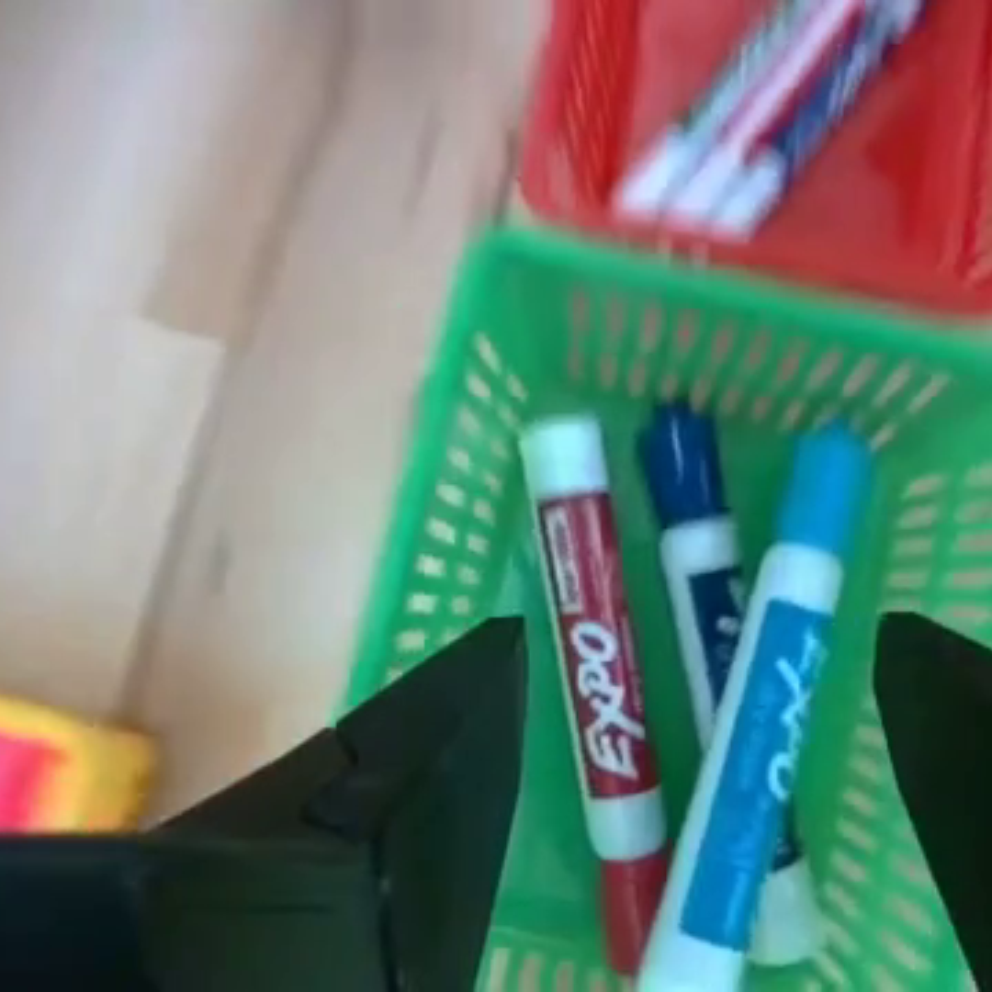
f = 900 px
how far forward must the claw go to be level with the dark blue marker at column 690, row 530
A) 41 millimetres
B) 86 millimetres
B) 86 millimetres
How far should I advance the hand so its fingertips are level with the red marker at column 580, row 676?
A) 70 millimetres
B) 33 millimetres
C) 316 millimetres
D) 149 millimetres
A) 70 millimetres
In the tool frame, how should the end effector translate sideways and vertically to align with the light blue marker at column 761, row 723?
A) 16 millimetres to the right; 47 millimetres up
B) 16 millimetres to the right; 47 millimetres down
B) 16 millimetres to the right; 47 millimetres down
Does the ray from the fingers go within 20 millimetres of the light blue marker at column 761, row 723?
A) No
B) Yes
A) No
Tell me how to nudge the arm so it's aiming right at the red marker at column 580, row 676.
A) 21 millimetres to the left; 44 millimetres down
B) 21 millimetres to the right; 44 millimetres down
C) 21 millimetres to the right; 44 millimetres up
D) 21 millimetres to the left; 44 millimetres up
A) 21 millimetres to the left; 44 millimetres down
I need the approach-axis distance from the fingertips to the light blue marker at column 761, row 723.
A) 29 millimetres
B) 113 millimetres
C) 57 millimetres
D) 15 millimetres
C) 57 millimetres
